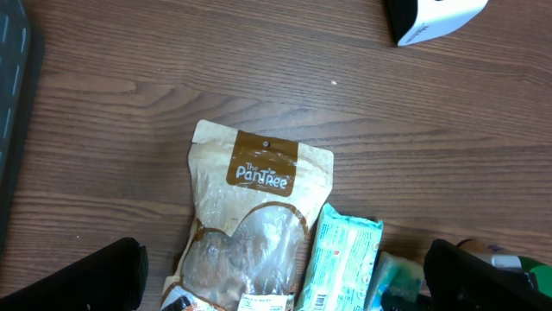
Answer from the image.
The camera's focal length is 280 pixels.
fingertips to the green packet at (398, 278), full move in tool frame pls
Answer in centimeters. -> You'd move 13.8 cm to the right, 19.0 cm down and 15.0 cm forward.
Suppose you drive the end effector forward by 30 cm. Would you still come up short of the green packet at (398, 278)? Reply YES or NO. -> NO
